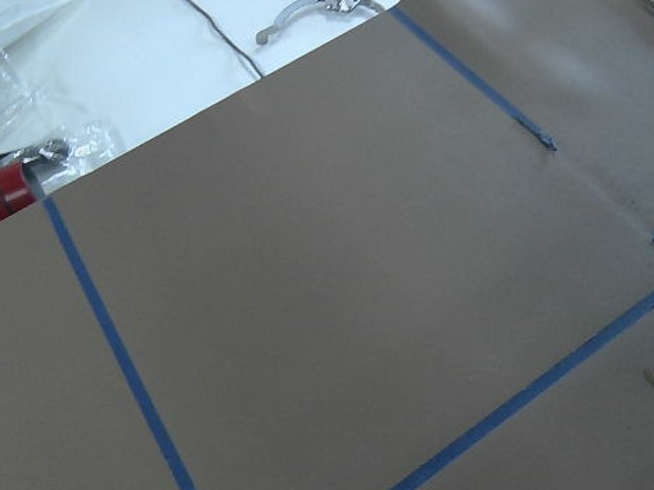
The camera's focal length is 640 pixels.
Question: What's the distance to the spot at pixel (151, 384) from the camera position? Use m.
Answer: Somewhere near 0.50 meters.

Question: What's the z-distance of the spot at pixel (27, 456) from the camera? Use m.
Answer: That's 0.48 meters.

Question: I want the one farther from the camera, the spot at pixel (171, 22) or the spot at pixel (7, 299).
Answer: The spot at pixel (171, 22) is further away.

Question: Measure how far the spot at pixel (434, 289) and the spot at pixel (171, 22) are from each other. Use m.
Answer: It's about 0.59 meters.

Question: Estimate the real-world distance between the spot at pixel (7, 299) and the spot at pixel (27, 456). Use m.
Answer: Estimated: 0.14 meters.

